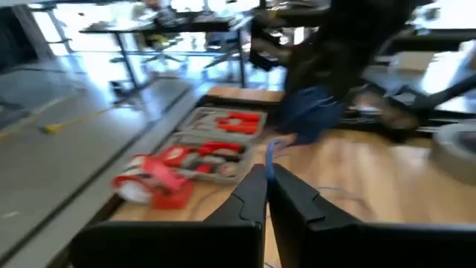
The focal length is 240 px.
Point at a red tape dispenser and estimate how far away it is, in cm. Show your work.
Location: (147, 184)
Edge pixels: (125, 167), (182, 207)
Span in the image = √((182 − 125)² + (207 − 167)²) = 70 px
True span ≈ 12.4 cm
Distance from the camera = focal length × true span ÷ span in the image = 240 × 12.4 ÷ 70 = 42.5 cm
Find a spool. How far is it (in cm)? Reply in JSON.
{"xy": [454, 151], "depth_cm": 45.3}
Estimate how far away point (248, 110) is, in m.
0.70
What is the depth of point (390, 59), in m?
2.92
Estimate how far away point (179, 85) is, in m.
3.16
